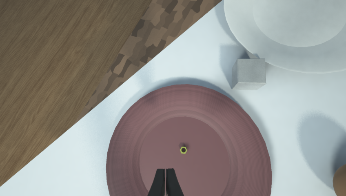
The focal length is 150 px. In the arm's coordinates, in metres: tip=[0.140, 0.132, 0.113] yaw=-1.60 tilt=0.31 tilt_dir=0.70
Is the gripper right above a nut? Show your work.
Nut: at (183, 152)
Spot straight below the gripper: (177, 159)
Offset right in the picture ≈ 0.011 m
Offset up in the picture ≈ 0.010 m
Picture right, in the arm's axes = (cos(yaw), sin(yaw)) = (cos(-1.60), sin(-1.60)) = (-0.029, -1.000)
Picture up, in the arm's axes = (-sin(yaw), cos(yaw)) = (1.000, -0.029)
Move = offset right × picture right + offset up × picture up = 0.011 × (-0.029, -1.000) + 0.010 × (1.000, -0.029) = (0.010, -0.011) m
New position = tip + move = (0.140, 0.132) + (0.010, -0.011) = (0.150, 0.121) m
Distance to move = √(0.010² + (-0.011)²) = 0.015 m
Lined up (within 0.02 m)? 0.015 < 0.02, so yes
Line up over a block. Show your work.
Block: at (248, 74)
Spot straight below the gripper: (177, 159)
Offset right in the picture ≈ 0.105 m
Offset up in the picture ≈ 0.117 m
Picture right, in the arm's axes = (cos(yaw), sin(yaw)) = (cos(-1.60), sin(-1.60)) = (-0.029, -1.000)
Picture up, in the arm's axes = (-sin(yaw), cos(yaw)) = (1.000, -0.029)
Move = offset right × picture right + offset up × picture up = 0.105 × (-0.029, -1.000) + 0.117 × (1.000, -0.029) = (0.114, -0.108) m
New position = tip + move = (0.140, 0.132) + (0.114, -0.108) = (0.254, 0.024) m
Distance to move = √(0.114² + (-0.108)²) = 0.157 m
Lined up before moving (within 0.02 m)? 0.157 ≥ 0.02, so no
